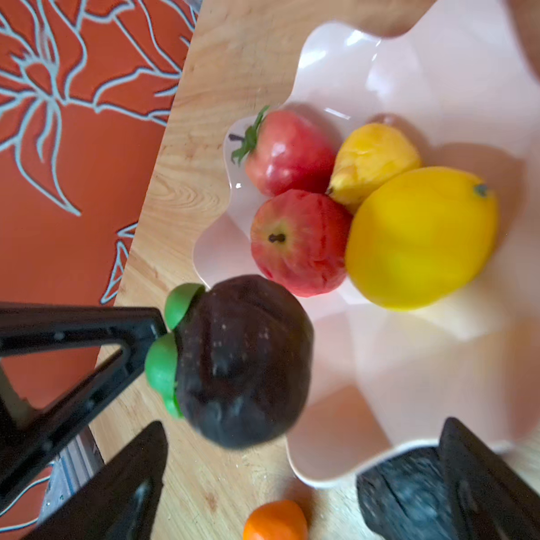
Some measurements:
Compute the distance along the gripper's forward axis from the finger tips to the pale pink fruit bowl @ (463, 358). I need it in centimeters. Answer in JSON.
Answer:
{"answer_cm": 5.0}
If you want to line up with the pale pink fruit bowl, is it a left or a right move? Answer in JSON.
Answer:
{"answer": "right"}
